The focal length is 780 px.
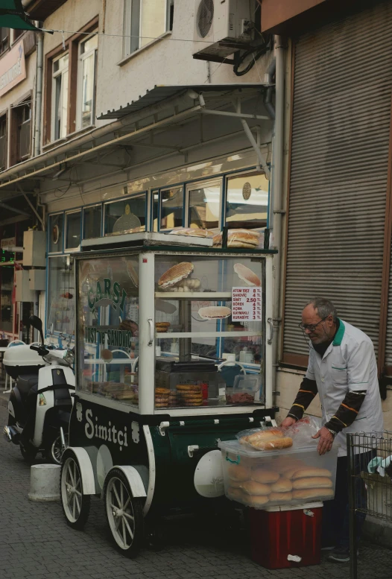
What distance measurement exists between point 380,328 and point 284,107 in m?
3.16

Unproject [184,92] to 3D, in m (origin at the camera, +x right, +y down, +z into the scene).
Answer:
(-0.13, -2.16, 8.51)

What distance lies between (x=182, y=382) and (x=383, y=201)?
3.01 metres

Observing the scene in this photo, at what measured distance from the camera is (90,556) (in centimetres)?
562

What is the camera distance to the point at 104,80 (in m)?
14.6

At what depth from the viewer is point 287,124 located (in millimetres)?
9227

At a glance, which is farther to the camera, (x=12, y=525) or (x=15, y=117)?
(x=15, y=117)

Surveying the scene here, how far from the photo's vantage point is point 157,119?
32.4 ft

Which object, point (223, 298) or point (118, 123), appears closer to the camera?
point (223, 298)

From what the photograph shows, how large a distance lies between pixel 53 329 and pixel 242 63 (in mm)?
9527

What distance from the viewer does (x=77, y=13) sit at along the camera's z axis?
15977 mm

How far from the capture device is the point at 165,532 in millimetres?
6238

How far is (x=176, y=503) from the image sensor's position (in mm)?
5590

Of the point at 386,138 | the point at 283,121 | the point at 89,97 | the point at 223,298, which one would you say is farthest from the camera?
the point at 89,97

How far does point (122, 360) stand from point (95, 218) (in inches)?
387

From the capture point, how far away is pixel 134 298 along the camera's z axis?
19.3 feet

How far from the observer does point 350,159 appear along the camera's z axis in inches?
321

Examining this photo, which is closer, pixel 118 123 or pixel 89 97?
pixel 118 123

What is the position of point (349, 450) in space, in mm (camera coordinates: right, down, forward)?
(904, 950, 4582)

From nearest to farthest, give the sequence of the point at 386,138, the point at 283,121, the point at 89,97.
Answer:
the point at 386,138, the point at 283,121, the point at 89,97

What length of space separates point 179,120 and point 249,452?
220 inches

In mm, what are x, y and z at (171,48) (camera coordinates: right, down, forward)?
(-378, -3768, 12117)

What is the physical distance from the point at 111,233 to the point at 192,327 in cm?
902
